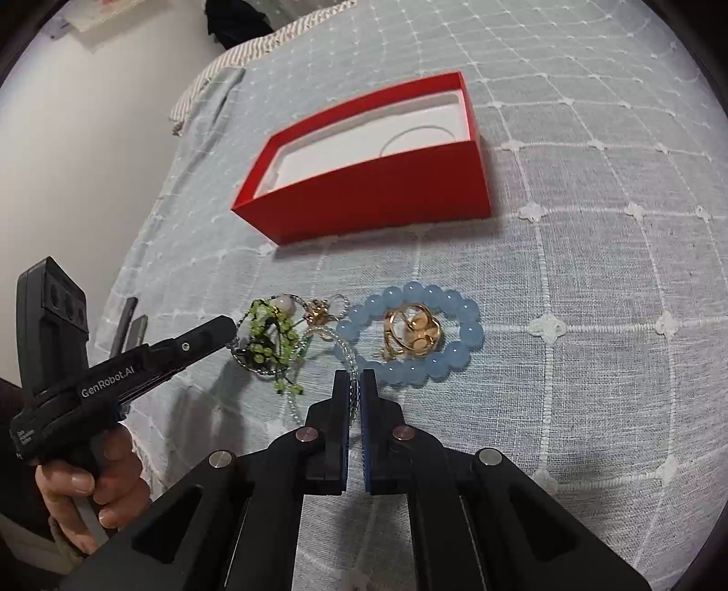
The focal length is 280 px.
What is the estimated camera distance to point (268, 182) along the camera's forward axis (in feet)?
0.69

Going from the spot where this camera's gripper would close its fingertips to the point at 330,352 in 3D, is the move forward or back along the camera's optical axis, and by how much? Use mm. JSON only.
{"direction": "forward", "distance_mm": 32}

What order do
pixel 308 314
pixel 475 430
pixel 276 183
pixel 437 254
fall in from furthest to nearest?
pixel 276 183 > pixel 308 314 > pixel 437 254 > pixel 475 430

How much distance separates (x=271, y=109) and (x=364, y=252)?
554 millimetres

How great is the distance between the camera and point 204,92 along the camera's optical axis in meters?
0.64

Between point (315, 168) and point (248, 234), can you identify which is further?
point (248, 234)

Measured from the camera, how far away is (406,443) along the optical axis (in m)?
0.07

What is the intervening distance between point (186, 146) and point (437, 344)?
991 millimetres

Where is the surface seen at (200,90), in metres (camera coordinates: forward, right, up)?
(0.662, -0.561, 0.783)

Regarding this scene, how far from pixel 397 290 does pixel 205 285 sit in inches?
8.71

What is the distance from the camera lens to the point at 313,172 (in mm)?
191

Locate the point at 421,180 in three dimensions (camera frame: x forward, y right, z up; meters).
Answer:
(0.134, 0.034, 0.066)

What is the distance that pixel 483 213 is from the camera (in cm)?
14.3

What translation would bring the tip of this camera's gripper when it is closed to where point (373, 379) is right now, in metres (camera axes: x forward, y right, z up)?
(-0.019, 0.006, 0.007)

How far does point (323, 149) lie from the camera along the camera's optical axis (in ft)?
0.64

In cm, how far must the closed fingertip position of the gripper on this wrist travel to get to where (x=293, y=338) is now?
6.5

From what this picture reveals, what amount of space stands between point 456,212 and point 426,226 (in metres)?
0.02

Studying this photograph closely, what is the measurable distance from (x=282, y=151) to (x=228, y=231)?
0.12 metres

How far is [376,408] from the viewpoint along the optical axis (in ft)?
0.29

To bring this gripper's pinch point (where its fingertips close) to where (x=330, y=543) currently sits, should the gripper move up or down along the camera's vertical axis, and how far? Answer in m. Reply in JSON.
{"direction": "down", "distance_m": 0.085}

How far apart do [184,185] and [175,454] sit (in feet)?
2.18

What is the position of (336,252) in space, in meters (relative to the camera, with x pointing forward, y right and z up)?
(0.194, -0.014, 0.038)

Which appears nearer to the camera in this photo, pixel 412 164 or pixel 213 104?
pixel 412 164

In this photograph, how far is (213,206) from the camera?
37.2 cm

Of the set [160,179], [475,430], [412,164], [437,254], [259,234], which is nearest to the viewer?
[475,430]

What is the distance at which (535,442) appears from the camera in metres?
0.09

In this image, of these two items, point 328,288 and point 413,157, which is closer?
point 413,157
